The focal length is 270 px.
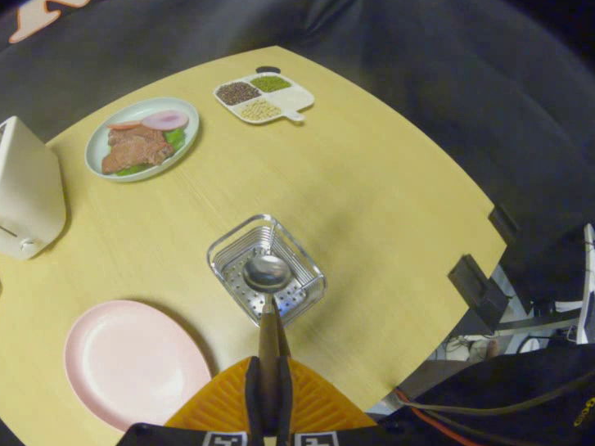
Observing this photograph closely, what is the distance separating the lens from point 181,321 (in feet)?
0.94

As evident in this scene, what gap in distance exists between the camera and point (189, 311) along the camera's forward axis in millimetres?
296

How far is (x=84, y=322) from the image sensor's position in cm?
23.4

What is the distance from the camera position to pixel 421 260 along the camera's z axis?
0.38m

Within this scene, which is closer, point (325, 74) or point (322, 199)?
point (322, 199)

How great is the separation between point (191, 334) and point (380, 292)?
259 mm

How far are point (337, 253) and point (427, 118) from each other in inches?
24.78

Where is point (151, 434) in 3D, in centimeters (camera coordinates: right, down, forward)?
(-4.2, 7.1, 4.6)

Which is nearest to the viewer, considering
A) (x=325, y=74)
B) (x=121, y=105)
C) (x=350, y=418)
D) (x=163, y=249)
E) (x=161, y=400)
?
(x=350, y=418)

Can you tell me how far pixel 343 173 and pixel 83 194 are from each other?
0.43 meters

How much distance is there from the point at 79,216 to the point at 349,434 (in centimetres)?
45.5

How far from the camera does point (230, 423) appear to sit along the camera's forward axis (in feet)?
0.21

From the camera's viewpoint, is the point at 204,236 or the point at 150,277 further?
the point at 204,236

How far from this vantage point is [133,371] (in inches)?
9.27

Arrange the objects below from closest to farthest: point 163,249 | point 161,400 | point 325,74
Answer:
point 161,400, point 163,249, point 325,74

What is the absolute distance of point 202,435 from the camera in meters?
0.05

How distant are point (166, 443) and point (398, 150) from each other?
0.56 meters

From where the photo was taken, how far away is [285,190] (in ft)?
1.31

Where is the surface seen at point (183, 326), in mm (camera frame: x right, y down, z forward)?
(-140, 145, 285)

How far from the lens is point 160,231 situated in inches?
13.30

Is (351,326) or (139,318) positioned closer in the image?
(139,318)

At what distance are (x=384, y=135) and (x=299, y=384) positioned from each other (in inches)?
20.85

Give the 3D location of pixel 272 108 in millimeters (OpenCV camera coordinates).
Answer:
(-41, -256, 474)
